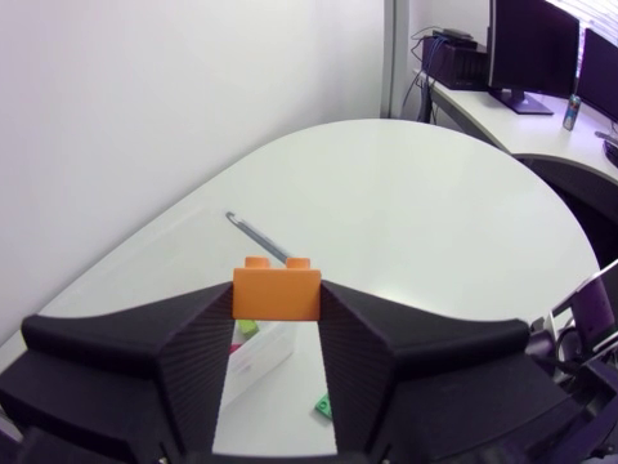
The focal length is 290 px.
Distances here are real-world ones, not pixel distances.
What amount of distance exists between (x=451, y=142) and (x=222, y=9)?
0.705 m

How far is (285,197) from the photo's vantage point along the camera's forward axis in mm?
619

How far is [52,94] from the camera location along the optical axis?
295 millimetres

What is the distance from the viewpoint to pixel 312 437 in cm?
31.0

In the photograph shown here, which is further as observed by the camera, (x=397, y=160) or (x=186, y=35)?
(x=397, y=160)

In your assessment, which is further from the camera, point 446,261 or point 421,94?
point 421,94

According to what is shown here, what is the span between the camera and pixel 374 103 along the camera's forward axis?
125.5cm

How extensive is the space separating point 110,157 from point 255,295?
20.84 inches

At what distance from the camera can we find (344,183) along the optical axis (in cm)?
64.5

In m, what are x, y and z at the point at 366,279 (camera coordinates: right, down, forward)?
(0.096, 0.078, 0.477)

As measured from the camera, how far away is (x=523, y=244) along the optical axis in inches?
19.72

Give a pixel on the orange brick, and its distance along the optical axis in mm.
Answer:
(277, 286), 99 mm

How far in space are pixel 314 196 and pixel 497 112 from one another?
921mm

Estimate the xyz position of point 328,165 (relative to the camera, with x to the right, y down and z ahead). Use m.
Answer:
(0.050, -0.160, 0.696)

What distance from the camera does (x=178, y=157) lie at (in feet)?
1.937

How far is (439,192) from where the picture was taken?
2.018 feet

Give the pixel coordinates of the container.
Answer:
(277, 357)

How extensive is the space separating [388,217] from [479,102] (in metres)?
0.875

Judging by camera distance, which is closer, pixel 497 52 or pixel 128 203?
pixel 128 203
